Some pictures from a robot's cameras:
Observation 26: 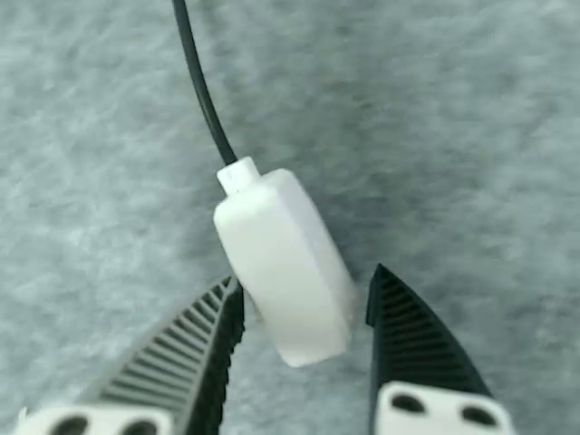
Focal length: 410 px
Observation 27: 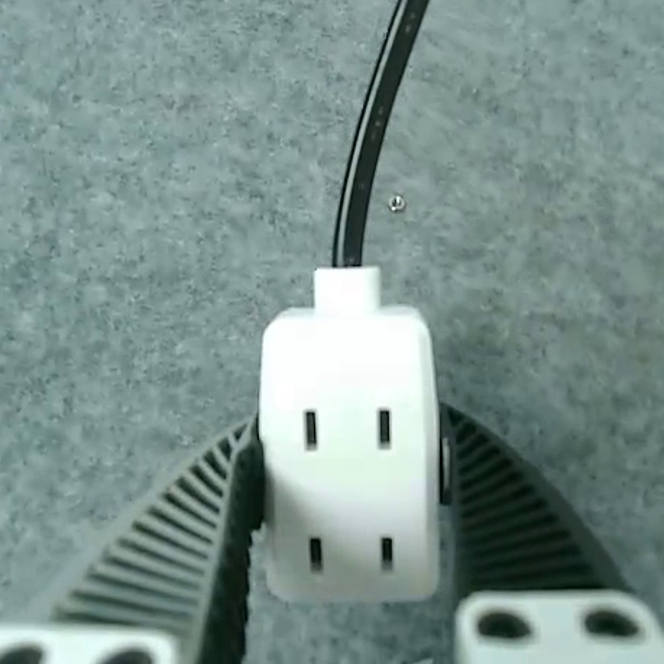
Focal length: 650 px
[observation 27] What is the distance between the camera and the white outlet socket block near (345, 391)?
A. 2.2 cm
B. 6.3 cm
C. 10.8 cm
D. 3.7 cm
C
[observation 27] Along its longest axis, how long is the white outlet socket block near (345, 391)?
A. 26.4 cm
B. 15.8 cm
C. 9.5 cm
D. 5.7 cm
D
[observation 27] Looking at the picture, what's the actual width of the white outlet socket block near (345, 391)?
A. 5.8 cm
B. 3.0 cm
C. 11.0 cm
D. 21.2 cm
B
